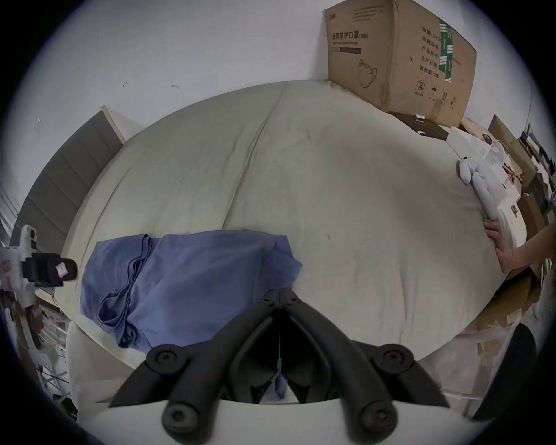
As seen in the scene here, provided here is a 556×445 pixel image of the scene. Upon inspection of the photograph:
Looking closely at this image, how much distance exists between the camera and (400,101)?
363 mm

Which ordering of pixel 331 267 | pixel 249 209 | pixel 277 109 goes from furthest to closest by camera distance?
pixel 277 109, pixel 249 209, pixel 331 267

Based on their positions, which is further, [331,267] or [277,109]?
[277,109]

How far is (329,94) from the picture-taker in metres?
0.51

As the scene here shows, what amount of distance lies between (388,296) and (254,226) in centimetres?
18.3

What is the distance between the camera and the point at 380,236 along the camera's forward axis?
182 millimetres

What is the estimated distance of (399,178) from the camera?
23.3 cm

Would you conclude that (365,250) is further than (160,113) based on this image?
No

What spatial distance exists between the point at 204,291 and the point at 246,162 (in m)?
0.23

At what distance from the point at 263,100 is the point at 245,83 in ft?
1.45

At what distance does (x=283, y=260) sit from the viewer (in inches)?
6.88

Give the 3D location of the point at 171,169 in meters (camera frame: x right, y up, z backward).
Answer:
(-0.255, 0.129, -0.329)

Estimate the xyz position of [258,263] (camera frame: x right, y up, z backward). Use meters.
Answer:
(-0.020, -0.041, -0.163)

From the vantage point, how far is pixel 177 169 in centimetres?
32.2

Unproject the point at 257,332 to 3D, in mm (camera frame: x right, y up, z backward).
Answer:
(-9, -48, -62)

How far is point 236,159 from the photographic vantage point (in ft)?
0.98

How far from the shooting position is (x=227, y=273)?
0.16m

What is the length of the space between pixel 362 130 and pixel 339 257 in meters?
0.33

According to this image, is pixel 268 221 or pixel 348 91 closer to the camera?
pixel 268 221

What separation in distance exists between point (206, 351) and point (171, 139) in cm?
63.2

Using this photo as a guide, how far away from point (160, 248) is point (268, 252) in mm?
157

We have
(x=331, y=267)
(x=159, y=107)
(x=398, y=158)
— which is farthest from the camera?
(x=159, y=107)

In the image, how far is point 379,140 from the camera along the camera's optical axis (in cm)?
30.1
